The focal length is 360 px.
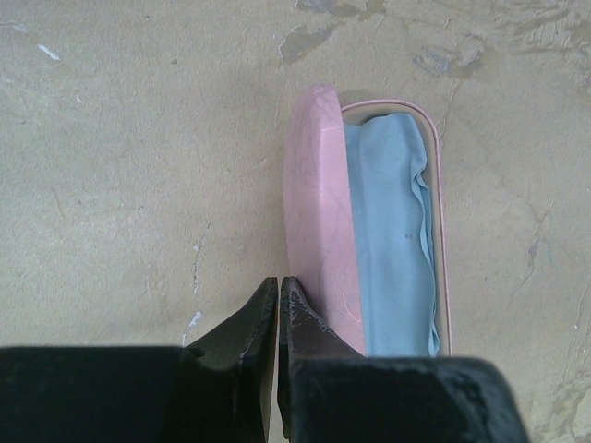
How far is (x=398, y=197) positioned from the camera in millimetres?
195

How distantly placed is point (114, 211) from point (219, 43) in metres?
0.096

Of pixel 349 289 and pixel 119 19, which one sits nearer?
pixel 349 289

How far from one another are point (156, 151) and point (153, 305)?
0.249 ft

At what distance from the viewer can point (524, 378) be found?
23.4cm

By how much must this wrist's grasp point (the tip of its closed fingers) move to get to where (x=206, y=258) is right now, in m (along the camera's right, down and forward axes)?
(-0.039, -0.007, 0.034)

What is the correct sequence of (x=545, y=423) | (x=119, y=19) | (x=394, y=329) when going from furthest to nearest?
(x=545, y=423) → (x=394, y=329) → (x=119, y=19)

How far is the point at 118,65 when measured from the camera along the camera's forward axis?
16.6cm

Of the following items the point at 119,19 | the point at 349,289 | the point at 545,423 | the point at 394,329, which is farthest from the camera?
the point at 545,423

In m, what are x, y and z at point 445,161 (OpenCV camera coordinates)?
(0.084, -0.037, 0.207)

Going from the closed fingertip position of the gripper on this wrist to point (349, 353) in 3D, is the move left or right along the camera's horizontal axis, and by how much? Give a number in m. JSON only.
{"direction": "right", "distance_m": 0.019}

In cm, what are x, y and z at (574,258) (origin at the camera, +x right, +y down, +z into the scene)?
(18.1, 2.3, 23.4)

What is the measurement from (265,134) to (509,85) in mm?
150

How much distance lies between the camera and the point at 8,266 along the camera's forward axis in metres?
0.163

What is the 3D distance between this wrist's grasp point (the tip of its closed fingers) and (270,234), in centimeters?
4.5

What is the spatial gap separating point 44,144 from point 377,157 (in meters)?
0.160

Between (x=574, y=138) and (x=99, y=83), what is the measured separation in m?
0.275

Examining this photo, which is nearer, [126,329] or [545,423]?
[126,329]

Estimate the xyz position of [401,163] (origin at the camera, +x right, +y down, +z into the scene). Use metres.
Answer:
(0.054, -0.033, 0.193)

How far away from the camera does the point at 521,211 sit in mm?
222

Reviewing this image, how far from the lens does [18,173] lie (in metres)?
0.160

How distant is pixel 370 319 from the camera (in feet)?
0.642

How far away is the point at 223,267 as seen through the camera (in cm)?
18.4

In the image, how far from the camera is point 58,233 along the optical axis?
166mm

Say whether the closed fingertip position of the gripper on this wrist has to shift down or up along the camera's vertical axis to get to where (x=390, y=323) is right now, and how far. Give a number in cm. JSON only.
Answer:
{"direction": "down", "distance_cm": 3.1}

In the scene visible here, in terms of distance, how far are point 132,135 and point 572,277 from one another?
279mm
